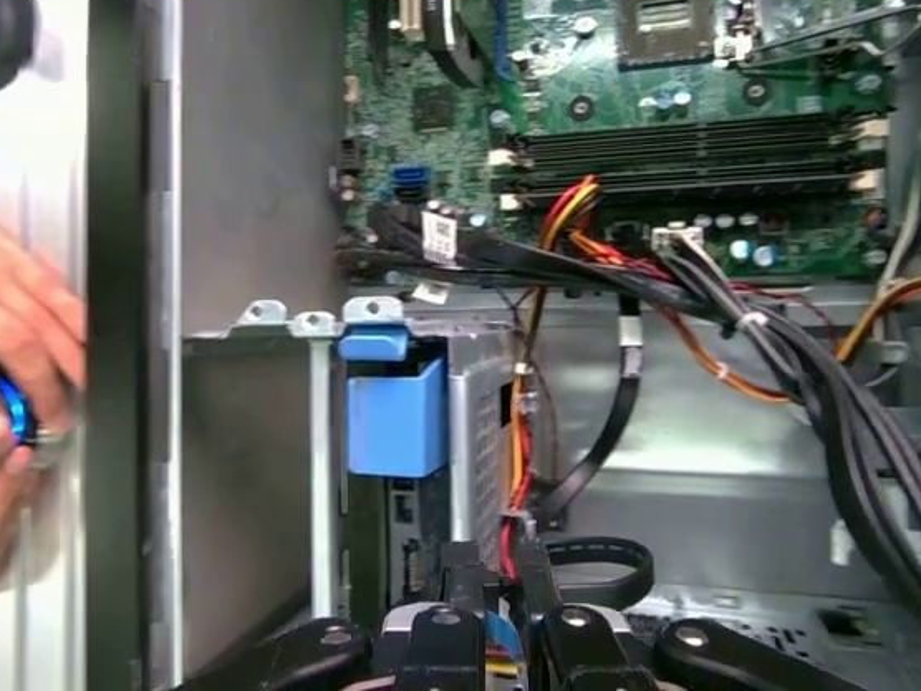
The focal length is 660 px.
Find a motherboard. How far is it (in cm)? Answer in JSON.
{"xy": [683, 48], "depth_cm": 28.9}
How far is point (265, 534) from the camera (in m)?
0.260
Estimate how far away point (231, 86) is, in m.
0.247
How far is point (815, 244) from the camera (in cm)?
27.4
